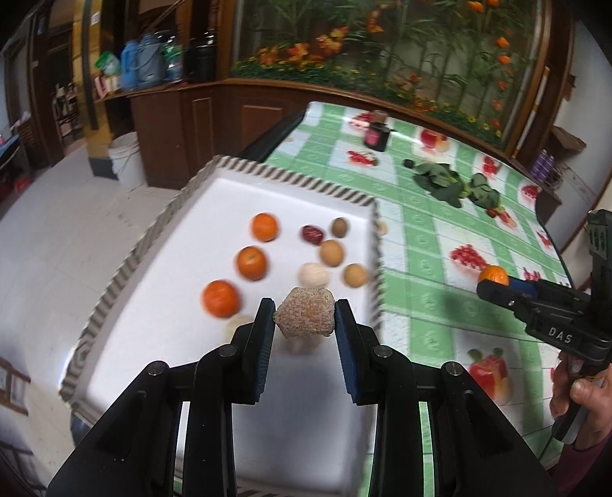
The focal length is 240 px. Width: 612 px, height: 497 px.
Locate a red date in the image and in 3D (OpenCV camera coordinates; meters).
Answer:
[311, 234], at (0.006, -0.016, 0.262)

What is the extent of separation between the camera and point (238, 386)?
65 millimetres

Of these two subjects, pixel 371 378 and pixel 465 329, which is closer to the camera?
pixel 371 378

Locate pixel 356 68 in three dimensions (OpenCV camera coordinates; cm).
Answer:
(28.0, -98.3, 101.9)

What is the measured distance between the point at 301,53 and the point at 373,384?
1.386 metres

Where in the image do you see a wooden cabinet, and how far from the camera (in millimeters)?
[213, 124], 1244 millimeters

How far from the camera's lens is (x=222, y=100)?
1.148 m

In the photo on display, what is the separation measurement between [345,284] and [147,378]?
20.8cm

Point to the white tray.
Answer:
(244,190)

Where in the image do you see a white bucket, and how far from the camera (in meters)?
(127, 159), 1.277 meters

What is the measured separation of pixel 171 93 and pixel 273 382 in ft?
4.716

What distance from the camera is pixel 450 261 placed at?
0.299 m

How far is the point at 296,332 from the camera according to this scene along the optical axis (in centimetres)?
11.0

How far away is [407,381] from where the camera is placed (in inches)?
2.44

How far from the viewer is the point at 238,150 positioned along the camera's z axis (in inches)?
54.89

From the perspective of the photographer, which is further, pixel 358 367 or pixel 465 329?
pixel 465 329

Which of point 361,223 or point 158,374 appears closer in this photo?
point 158,374

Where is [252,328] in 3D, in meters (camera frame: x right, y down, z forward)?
(-0.022, 0.033, 0.093)

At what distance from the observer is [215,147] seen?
137.8 centimetres

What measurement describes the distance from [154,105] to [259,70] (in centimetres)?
64.5

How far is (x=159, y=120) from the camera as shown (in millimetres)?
1091

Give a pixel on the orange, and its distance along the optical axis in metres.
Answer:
[494,275], 0.172 metres
